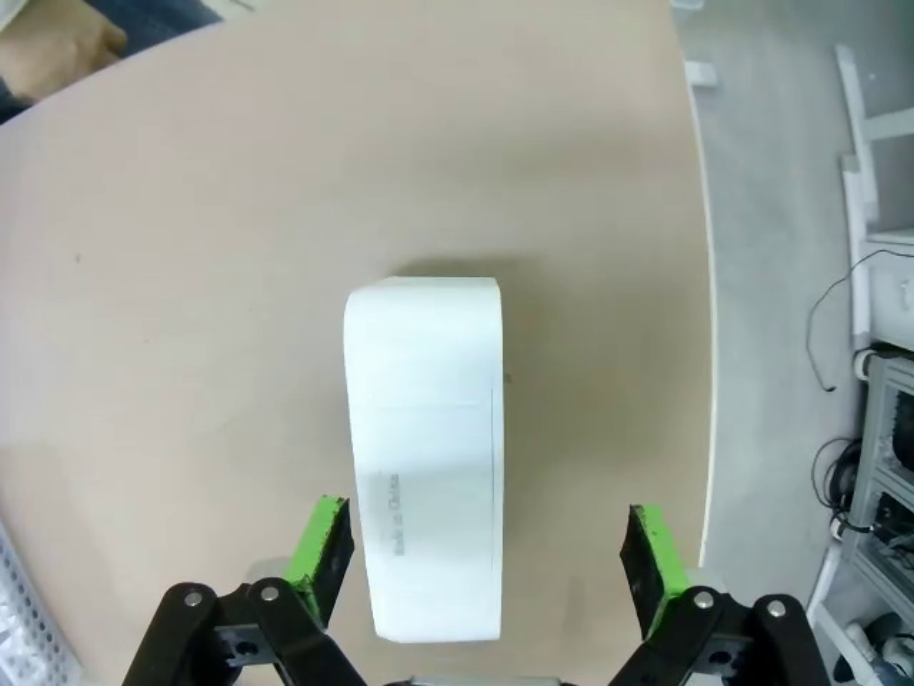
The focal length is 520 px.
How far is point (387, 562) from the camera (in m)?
0.161
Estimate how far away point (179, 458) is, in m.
0.235
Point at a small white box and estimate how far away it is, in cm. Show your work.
Position in the image: (427, 443)
Endpoints: (354, 460), (503, 460)
Apparent span = 503 - 354 = 149 px
Real span: about 4.5 cm
Depth = focal length * real span / apparent span = 520 * 4.5 / 149 = 15.7 cm
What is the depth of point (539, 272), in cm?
21.0
